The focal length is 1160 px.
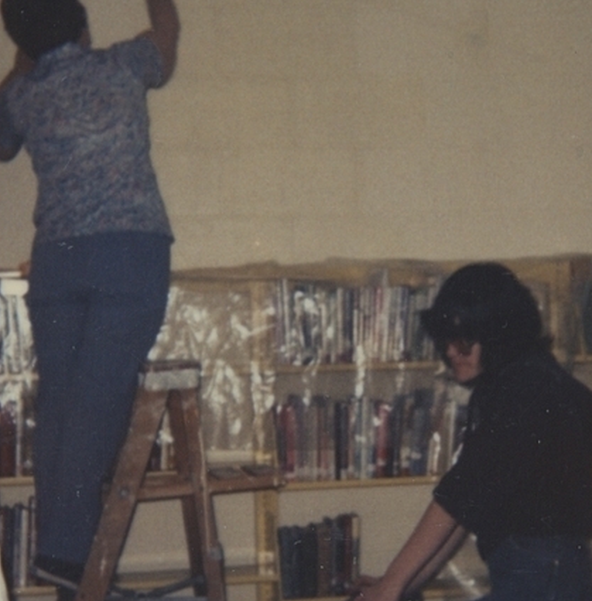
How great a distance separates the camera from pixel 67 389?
269 centimetres

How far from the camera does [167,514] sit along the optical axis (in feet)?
11.7

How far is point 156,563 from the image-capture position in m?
3.57

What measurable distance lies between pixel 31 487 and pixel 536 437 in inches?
66.3

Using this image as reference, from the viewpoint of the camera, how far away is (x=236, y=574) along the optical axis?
11.1 ft

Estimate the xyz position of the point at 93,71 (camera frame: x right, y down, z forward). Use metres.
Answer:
(-0.47, -0.54, 2.79)

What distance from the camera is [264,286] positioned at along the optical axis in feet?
10.9

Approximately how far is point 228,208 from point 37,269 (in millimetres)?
911

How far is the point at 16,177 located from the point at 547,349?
1.77m

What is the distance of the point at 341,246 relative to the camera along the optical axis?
3.64 m

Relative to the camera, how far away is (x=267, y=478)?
2.86 metres

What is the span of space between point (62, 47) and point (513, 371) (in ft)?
4.24

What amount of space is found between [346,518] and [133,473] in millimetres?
933

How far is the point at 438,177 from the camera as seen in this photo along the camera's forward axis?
3.68 m

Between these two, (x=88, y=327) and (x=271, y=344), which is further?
(x=271, y=344)

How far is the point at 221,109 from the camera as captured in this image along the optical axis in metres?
3.60

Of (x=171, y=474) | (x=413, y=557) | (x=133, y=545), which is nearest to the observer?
(x=413, y=557)

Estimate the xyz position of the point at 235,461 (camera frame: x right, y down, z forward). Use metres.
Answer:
(-0.17, 0.45, 3.24)

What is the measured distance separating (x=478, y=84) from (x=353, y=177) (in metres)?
0.50

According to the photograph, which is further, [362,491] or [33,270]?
[362,491]

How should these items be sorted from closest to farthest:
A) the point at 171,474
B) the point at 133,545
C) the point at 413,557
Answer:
1. the point at 413,557
2. the point at 171,474
3. the point at 133,545

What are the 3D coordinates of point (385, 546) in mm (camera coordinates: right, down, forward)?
(284, 785, 3651)

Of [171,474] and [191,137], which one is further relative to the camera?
[191,137]
